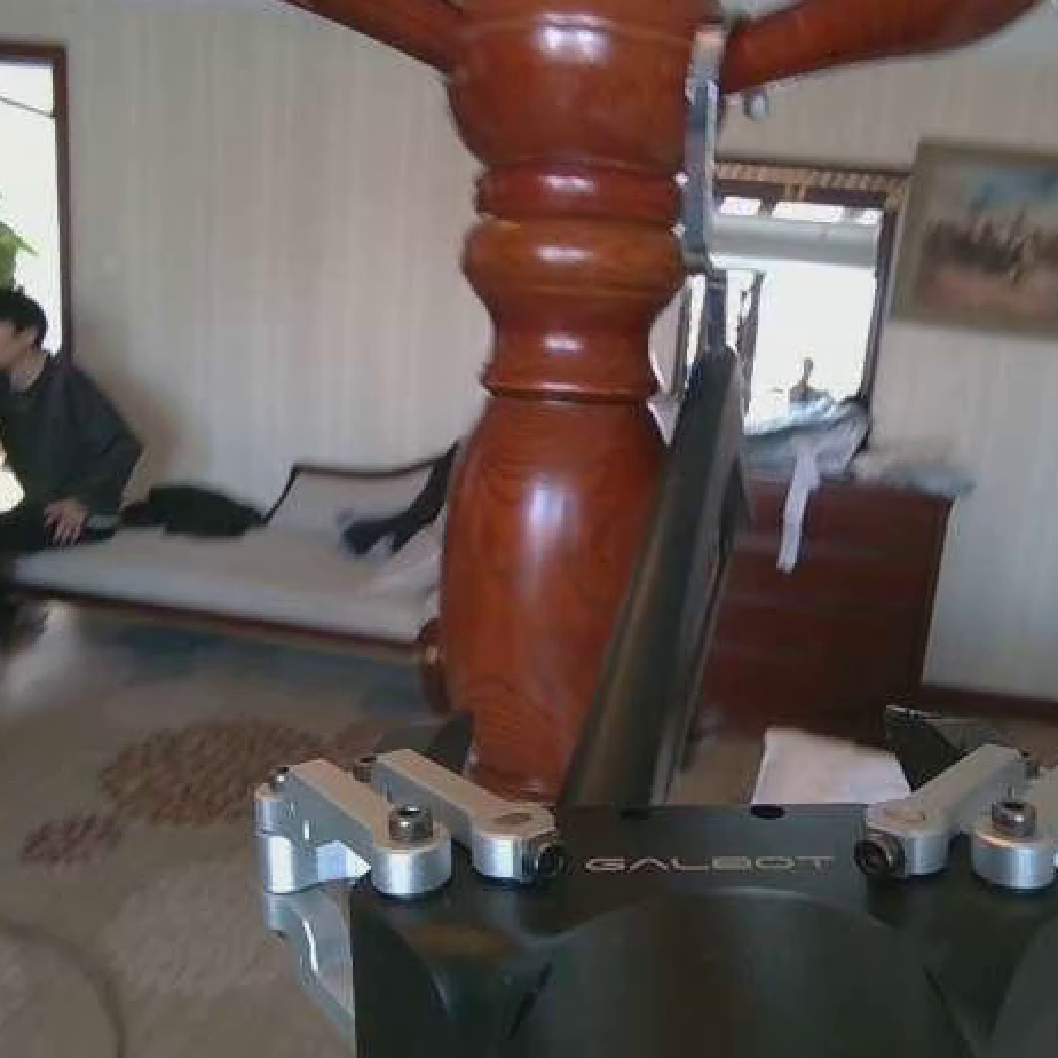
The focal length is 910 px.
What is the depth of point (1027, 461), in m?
3.234
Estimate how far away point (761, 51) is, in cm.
25.8
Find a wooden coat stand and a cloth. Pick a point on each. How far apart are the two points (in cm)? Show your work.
Wooden coat stand: pixel (562, 56), depth: about 25.1 cm
Cloth: pixel (67, 440), depth: about 297.3 cm
Offset across the image: about 186.9 cm
Depth offset = 297.3 - 25.1 = 272.2 cm
Distance = sqrt(offset across the image^2 + depth offset^2) = sqrt(186.9^2 + 272.2^2) = 330.2 cm
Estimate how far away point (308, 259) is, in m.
3.397
